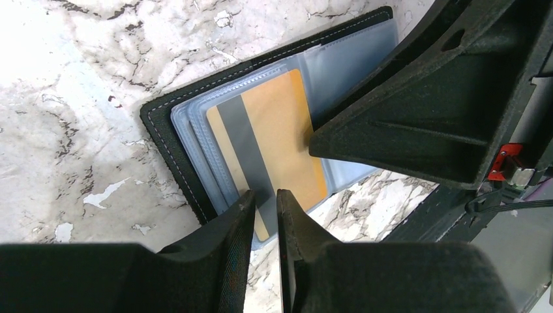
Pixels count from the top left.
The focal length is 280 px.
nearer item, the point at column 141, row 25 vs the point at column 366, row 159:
point at column 141, row 25
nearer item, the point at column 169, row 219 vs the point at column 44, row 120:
point at column 44, row 120
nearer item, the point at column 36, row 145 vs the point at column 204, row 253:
point at column 204, row 253
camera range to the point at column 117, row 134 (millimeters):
123
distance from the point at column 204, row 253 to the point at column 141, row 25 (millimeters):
100
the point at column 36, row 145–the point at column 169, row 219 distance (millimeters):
65
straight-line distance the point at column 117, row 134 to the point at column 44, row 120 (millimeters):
26
